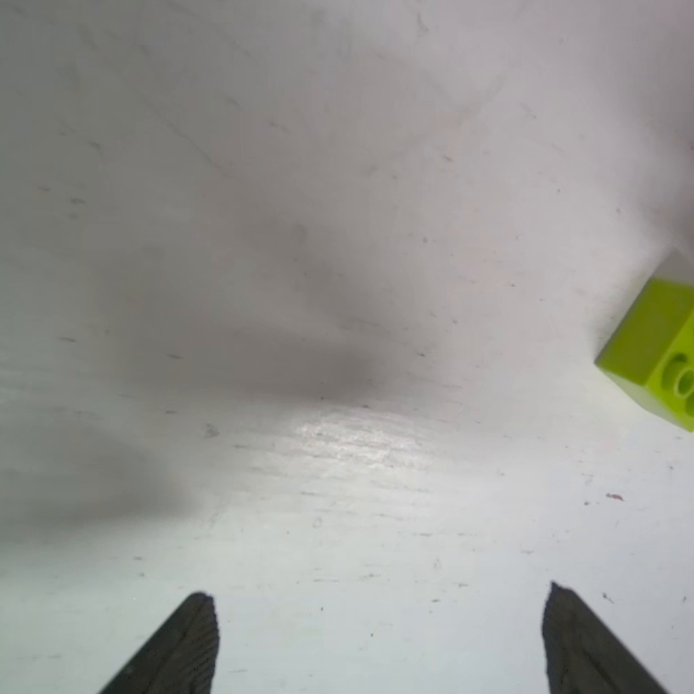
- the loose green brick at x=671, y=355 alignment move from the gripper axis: 83 mm to the right, 25 mm up.
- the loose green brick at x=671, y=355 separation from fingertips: 104 mm.
